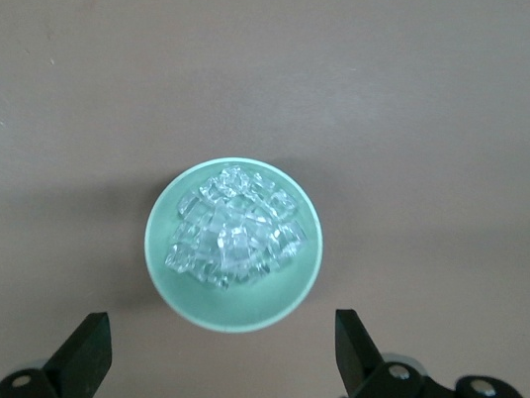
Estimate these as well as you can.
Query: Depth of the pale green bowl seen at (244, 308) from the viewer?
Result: 30.8 centimeters.
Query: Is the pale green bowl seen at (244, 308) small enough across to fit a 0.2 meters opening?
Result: Yes.
